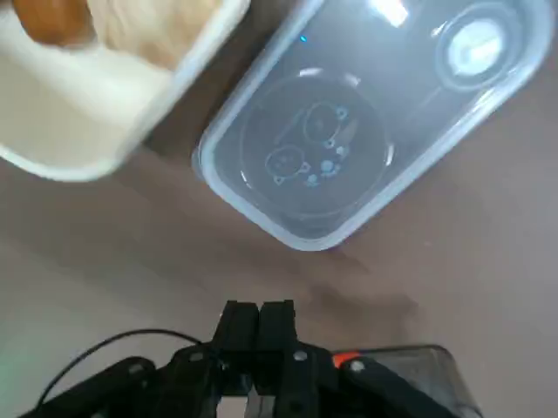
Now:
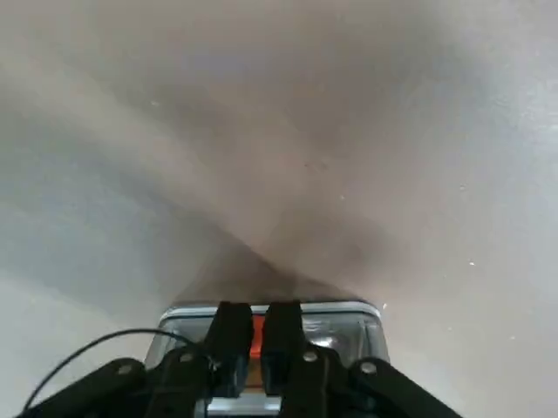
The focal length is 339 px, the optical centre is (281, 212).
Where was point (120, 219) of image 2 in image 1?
hidden
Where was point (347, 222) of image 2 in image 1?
[410, 339]
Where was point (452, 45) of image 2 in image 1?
[462, 271]
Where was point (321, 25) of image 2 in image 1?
[405, 263]
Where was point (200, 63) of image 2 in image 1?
[349, 274]
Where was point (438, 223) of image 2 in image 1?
[459, 341]
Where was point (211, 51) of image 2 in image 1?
[355, 270]
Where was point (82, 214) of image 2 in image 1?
hidden
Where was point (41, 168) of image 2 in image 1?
hidden
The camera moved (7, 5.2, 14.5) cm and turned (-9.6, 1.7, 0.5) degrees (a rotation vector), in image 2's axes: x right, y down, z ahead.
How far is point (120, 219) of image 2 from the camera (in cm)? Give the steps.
Match in image 1: hidden, so can't triangulate
Depth ≈ 15.7 cm
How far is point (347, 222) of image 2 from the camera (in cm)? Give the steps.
Match in image 1: (410, 339)
Lens distortion: small
Corrected for the turn = (410, 339) rotated by (9.6, -1.7, -0.5) degrees = (394, 276)
Shift in y = 276 - 222 = 54 px
Pixels from centre = 276 - 212 = 64 px
Depth = (focal length * move down - pixels from centre * move ahead) / shift = (339 * 5.2 - 64 * 14.5) / 54 = (1762.8 - 928) / 54 = 834.8 / 54 = 15.5 cm
